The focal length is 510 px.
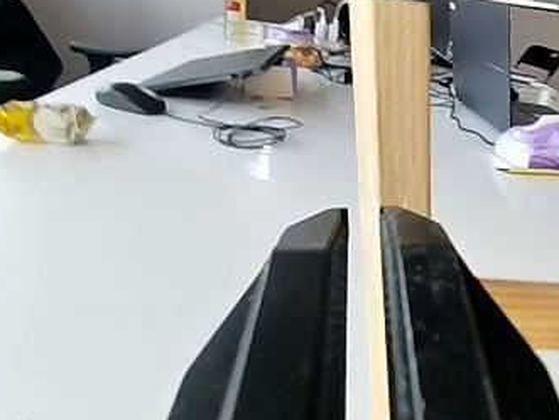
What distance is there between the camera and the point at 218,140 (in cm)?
73.2

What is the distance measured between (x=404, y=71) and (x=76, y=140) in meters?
0.60

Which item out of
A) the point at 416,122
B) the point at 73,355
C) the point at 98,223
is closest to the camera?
the point at 416,122

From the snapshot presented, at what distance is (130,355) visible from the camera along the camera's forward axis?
338mm

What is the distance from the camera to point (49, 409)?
0.30 metres

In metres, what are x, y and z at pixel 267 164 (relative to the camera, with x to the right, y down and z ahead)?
(-0.014, -0.059, 0.666)

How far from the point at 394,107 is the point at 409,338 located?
0.247 ft

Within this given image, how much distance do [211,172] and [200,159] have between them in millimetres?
47

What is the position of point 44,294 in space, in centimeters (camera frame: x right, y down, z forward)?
(-16.1, 5.8, 38.7)

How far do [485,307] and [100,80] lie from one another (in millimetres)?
974

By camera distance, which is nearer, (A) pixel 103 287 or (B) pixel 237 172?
(A) pixel 103 287

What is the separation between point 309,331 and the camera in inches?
2.53

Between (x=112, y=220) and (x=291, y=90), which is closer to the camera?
(x=112, y=220)

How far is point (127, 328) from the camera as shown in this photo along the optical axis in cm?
36.0

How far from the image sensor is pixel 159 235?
1.562 ft

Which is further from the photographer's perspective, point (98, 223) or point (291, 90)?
point (291, 90)

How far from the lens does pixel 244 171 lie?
63.3cm

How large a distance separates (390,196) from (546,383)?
0.231 feet

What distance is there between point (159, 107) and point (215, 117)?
0.09m

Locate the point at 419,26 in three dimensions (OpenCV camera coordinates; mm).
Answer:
(35, -46, 124)

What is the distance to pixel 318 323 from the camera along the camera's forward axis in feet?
0.21

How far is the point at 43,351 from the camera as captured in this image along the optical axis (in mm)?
338

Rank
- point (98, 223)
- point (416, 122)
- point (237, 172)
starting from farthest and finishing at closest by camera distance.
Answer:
1. point (237, 172)
2. point (98, 223)
3. point (416, 122)
